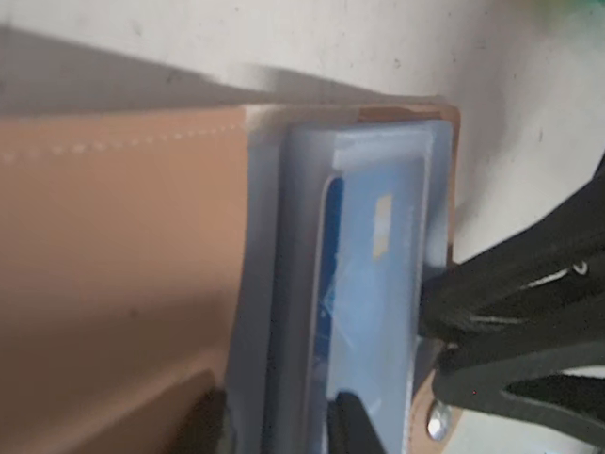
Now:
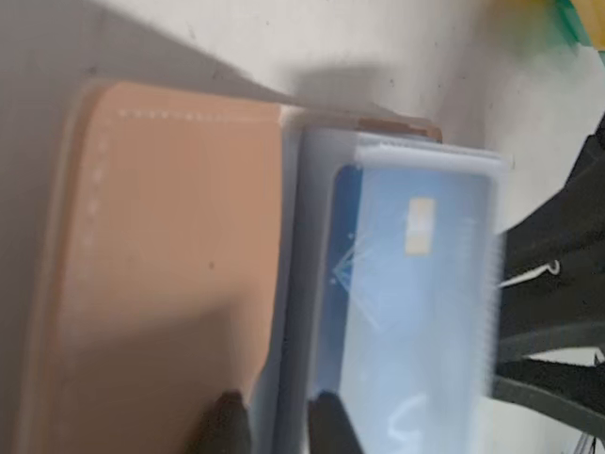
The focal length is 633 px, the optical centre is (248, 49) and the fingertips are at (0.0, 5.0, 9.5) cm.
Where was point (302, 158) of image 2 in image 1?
[284, 162]
